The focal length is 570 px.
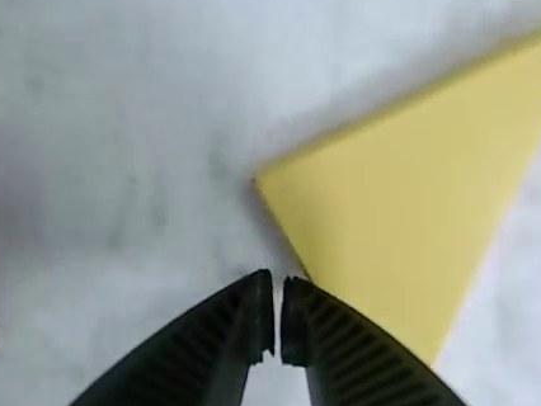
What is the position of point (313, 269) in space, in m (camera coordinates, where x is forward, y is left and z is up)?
(0.122, -0.009, -0.014)

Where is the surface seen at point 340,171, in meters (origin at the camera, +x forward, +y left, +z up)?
(0.114, -0.014, 0.006)

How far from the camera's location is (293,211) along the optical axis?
0.117 meters

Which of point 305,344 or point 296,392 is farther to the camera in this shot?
point 296,392

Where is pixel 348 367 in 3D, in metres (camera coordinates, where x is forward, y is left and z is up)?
(0.097, -0.013, -0.028)

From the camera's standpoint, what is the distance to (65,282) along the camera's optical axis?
0.129 m

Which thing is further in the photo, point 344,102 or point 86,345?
point 86,345

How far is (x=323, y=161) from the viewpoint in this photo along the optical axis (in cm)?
11.3

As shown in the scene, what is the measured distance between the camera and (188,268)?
126 millimetres

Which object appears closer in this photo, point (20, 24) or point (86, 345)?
point (20, 24)

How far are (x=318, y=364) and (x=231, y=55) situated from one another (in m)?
0.059

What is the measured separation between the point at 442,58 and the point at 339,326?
54 millimetres

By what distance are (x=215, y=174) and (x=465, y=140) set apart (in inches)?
1.99

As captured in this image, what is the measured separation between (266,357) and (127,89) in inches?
2.61

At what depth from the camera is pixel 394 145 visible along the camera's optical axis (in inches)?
4.40

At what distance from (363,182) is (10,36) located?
73 millimetres

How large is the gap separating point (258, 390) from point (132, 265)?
4.2cm

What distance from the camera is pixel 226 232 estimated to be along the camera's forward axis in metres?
0.122

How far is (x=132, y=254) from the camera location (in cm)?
12.6

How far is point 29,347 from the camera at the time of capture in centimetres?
13.6

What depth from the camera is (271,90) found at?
111 millimetres
